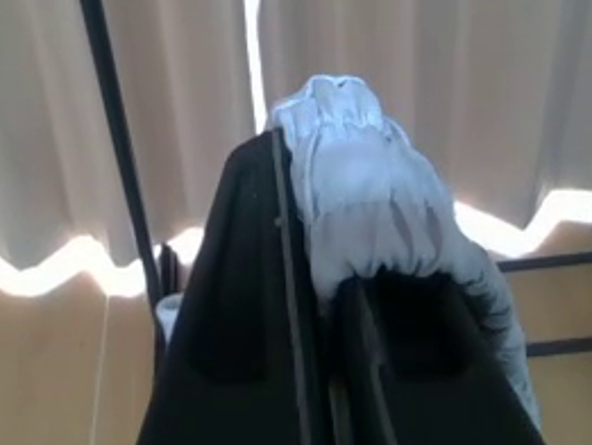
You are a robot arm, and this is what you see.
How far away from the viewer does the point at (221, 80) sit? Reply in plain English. The depth of the point at (221, 80) is 995 millimeters.
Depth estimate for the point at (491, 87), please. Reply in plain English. The distance between the lens and the point at (491, 87) is 1061 millimeters.
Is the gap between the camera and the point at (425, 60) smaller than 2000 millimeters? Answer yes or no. yes
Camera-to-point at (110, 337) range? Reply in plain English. Relative to the camera, the point at (110, 337) sits at a depth of 1121 millimeters.
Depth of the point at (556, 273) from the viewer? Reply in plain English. From where the picture was taken, the point at (556, 273) is about 1175 millimeters away.
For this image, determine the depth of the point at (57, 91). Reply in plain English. The z-distance from the camera to the point at (57, 91) is 988 millimeters.
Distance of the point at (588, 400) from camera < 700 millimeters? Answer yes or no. no
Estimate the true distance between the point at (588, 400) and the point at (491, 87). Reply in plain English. The estimated distance from the point at (491, 87) to the point at (588, 400) is 446 millimeters.
